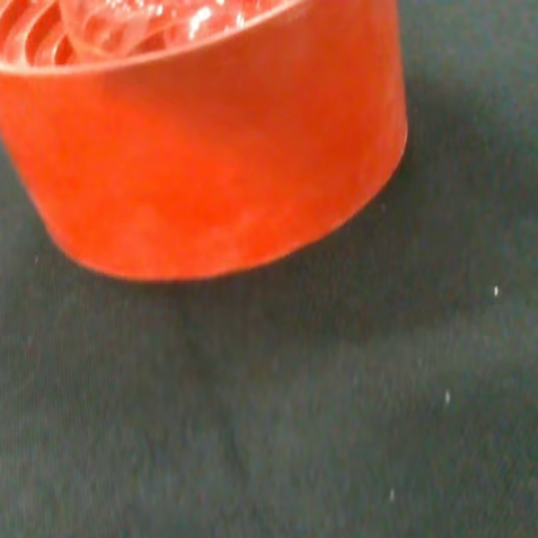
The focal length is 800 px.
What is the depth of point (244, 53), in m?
0.140
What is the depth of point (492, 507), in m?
0.118
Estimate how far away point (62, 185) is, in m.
0.164
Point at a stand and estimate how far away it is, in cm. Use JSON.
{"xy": [196, 143], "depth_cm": 14.9}
